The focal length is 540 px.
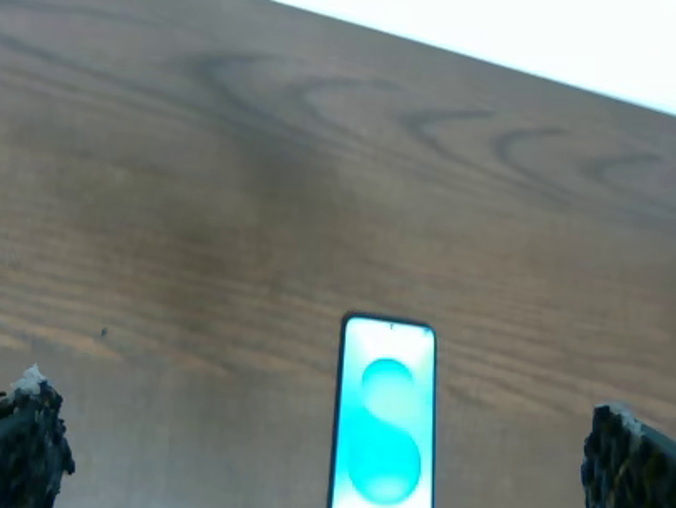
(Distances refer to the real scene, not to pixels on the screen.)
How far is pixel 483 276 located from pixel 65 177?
344 millimetres

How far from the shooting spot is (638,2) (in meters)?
0.49

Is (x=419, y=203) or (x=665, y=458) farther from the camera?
(x=419, y=203)

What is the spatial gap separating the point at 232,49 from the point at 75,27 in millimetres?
129

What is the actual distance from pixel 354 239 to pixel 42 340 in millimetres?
239

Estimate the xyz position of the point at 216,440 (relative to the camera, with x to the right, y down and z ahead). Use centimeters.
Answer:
(-8.2, 12.5, 36.5)

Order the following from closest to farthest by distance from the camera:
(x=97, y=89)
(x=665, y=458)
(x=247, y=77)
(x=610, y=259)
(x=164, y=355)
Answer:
(x=665, y=458), (x=164, y=355), (x=97, y=89), (x=247, y=77), (x=610, y=259)

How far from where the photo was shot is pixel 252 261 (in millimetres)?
416

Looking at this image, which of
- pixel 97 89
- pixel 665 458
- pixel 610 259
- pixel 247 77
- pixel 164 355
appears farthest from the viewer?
pixel 610 259

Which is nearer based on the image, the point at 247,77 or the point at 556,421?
the point at 556,421

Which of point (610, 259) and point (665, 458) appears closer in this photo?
point (665, 458)

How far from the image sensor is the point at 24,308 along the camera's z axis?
14.13 inches

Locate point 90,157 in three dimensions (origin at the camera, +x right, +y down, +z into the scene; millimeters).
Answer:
(-188, -73, 408)

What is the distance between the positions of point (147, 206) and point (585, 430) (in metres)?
0.39

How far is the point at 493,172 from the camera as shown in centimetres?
51.6

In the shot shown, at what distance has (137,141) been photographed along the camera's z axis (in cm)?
42.3

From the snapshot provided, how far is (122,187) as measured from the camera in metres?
0.41

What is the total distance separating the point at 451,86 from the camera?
540mm

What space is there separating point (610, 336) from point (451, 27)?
329 millimetres

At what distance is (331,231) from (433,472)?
0.20 m

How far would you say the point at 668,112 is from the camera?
0.62 m

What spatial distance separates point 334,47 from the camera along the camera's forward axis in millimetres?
514

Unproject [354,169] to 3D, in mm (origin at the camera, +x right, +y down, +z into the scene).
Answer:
(14, -73, 472)
